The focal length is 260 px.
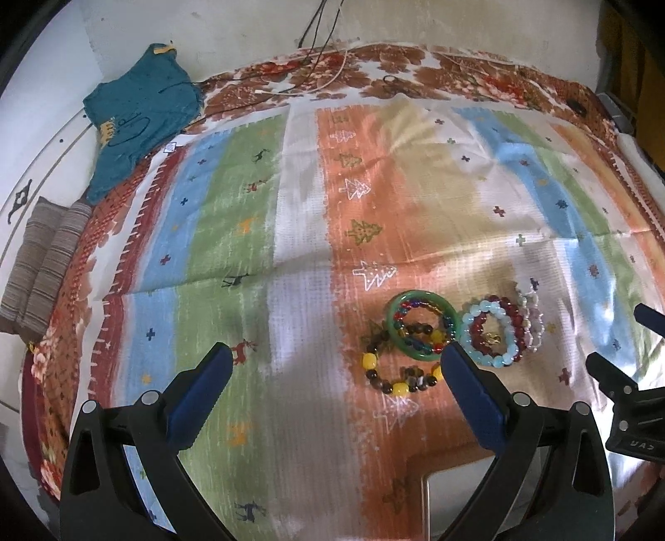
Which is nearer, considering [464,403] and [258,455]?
[464,403]

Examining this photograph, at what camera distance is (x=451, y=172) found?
32.8 centimetres

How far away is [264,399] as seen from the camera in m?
0.20

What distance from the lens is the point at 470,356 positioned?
20.9cm

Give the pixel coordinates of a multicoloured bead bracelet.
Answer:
(420, 343)

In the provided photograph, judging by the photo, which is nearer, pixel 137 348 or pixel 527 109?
pixel 137 348

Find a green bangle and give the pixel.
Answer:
(394, 307)

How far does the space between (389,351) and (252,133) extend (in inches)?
18.24

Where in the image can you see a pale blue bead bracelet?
(478, 310)

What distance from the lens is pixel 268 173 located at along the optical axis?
358mm

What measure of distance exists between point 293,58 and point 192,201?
2.098ft

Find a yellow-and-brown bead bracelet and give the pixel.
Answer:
[399,387]

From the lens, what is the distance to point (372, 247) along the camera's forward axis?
0.28 m

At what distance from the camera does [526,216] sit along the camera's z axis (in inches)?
11.02

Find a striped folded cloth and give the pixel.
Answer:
(42, 266)

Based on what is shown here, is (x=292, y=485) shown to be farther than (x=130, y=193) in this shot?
No

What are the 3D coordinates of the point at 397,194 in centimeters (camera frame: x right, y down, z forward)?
(7.9, -10.3, 31.5)

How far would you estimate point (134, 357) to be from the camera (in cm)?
23.0

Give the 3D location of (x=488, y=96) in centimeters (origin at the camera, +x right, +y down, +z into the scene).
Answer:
(43.0, -50.3, 49.4)

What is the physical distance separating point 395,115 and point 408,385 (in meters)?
0.46

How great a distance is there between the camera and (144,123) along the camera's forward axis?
462mm

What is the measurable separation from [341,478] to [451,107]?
2.216 feet

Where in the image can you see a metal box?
(457,491)
